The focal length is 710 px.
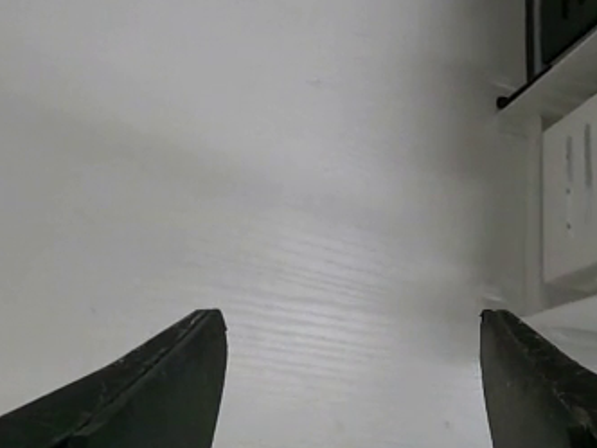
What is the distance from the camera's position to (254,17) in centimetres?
32.6

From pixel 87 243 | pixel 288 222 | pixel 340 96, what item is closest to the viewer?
pixel 87 243

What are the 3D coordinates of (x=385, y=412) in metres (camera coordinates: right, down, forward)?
(0.037, 0.079, 0.291)

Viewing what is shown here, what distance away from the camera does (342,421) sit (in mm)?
285

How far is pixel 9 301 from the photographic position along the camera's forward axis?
0.269m

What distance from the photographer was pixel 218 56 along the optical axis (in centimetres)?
31.6

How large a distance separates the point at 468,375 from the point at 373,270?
63 millimetres

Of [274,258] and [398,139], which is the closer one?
[274,258]

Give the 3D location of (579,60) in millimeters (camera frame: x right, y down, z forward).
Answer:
(118, -69, 285)

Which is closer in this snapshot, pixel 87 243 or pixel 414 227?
pixel 87 243

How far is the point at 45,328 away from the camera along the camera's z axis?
0.882ft

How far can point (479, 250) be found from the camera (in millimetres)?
323

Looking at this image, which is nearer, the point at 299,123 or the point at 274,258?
the point at 274,258

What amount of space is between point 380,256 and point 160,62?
4.94 inches

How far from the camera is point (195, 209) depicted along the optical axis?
295 mm

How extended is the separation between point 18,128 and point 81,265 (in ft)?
0.195

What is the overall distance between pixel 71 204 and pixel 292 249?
0.089 m

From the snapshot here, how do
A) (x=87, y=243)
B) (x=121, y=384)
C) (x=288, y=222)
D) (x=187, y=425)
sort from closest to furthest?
1. (x=121, y=384)
2. (x=187, y=425)
3. (x=87, y=243)
4. (x=288, y=222)

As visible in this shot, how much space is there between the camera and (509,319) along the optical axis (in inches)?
5.04

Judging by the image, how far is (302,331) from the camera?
29.2cm

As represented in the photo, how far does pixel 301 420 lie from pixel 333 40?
0.568 feet

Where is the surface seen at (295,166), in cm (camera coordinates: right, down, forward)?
(0.0, -2.5, 31.1)

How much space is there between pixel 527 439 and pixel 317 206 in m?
0.216
